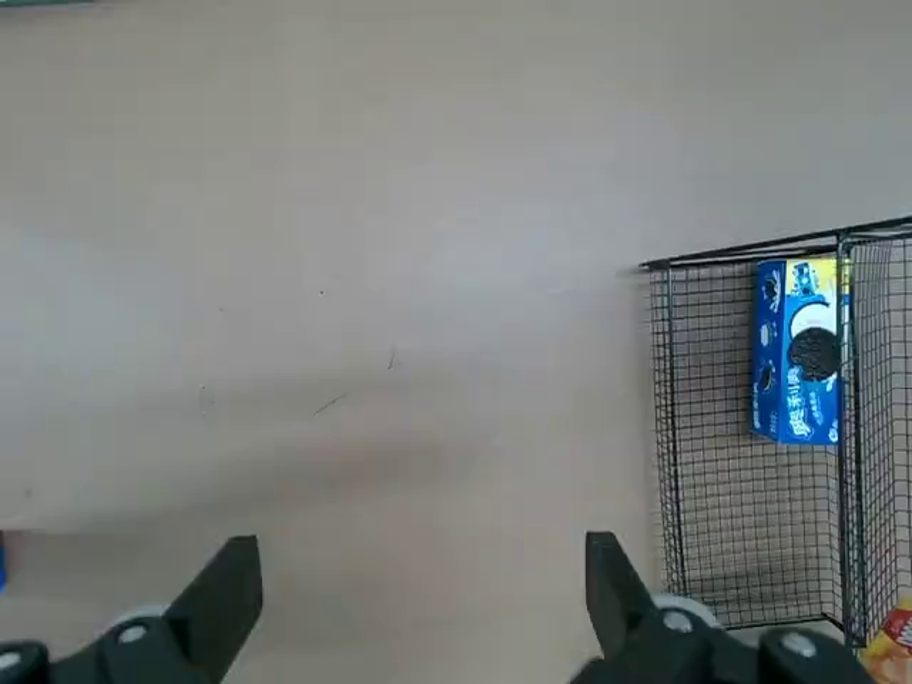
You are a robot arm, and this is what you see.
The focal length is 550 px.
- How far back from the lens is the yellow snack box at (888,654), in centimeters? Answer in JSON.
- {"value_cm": 36.7}
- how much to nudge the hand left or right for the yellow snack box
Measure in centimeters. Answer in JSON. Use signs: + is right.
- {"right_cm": 29.5}
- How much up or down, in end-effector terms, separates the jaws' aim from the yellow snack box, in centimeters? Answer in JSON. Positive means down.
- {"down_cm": 17.6}
